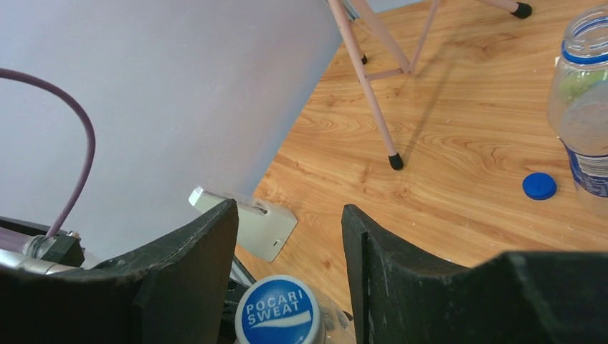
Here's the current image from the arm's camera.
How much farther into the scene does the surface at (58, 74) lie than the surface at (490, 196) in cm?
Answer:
18.7 centimeters
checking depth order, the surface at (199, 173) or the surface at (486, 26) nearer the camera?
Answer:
The surface at (486, 26)
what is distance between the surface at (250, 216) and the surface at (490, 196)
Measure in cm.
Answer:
38.9 centimeters
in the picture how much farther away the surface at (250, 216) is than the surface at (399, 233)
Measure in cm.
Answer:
12.9 centimeters
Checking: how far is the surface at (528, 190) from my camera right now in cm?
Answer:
34.7 centimeters
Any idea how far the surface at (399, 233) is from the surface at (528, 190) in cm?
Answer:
16.9 centimeters
